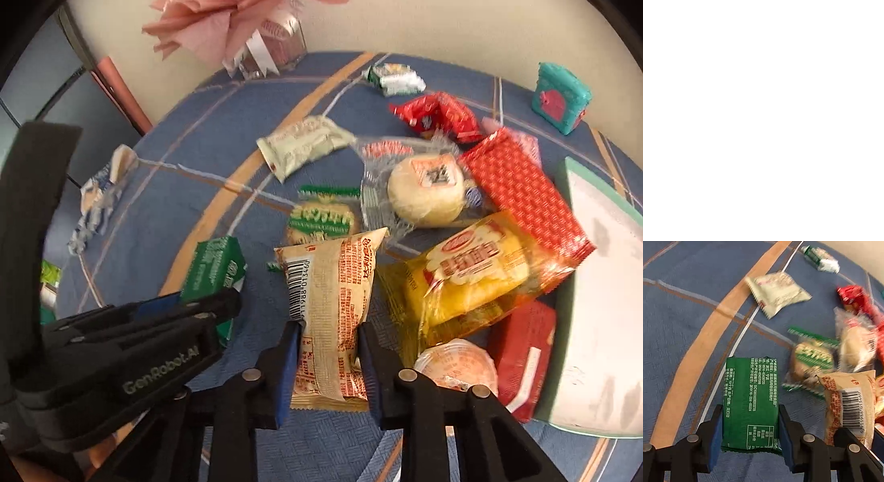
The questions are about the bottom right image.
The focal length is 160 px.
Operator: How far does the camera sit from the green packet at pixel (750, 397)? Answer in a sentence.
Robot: Measured from the camera, the green packet at pixel (750, 397) is 11.0 centimeters away.
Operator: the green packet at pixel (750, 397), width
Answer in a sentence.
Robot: From the image, the width of the green packet at pixel (750, 397) is estimated at 4.0 centimeters.
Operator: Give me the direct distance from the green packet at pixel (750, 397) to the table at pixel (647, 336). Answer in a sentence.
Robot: The distance of the green packet at pixel (750, 397) from the table at pixel (647, 336) is about 11.9 centimeters.
